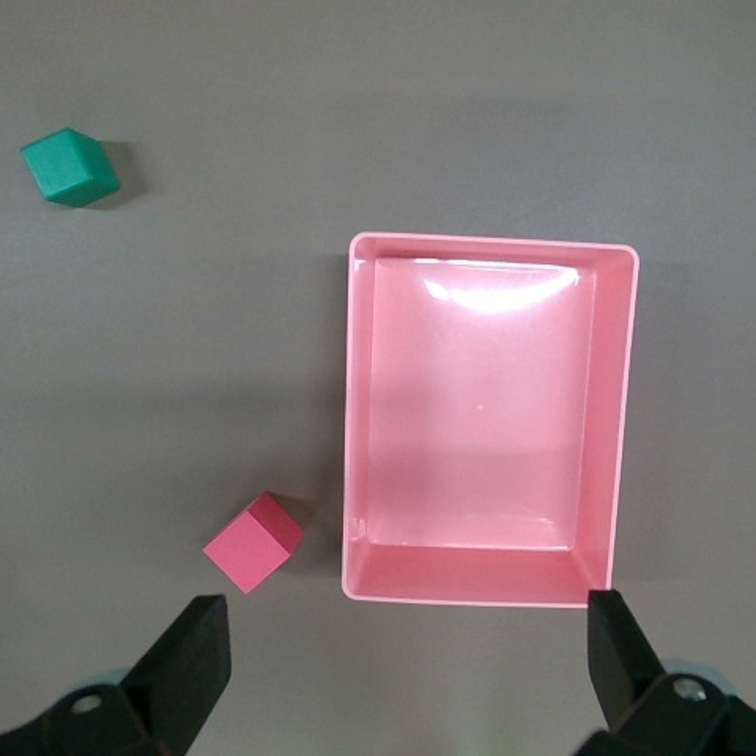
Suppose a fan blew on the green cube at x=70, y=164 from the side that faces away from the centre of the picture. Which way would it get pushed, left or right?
right
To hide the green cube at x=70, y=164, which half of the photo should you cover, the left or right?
left
